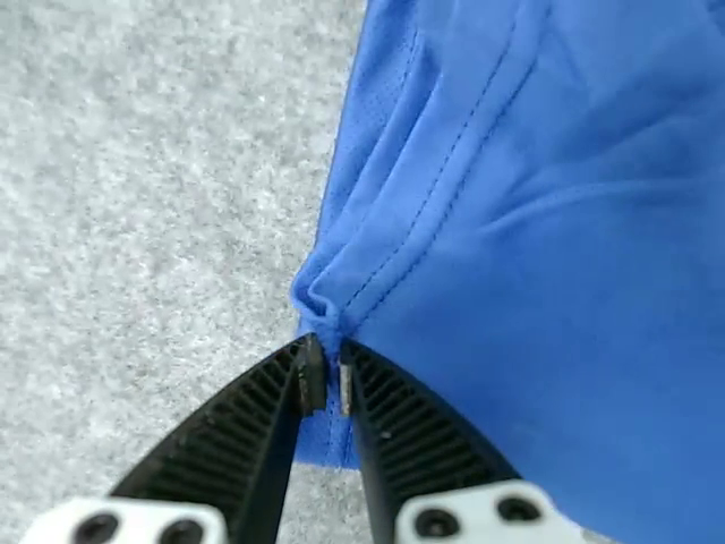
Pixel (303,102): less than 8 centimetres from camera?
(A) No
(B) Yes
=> A
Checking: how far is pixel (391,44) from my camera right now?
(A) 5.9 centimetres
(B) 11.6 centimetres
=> B
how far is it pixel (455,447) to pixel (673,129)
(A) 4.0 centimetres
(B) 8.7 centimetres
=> B
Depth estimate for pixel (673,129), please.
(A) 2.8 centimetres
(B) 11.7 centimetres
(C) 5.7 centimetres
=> B
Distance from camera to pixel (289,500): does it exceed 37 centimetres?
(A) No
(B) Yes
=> A
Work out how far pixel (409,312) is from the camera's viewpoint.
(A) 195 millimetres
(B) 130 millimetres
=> B
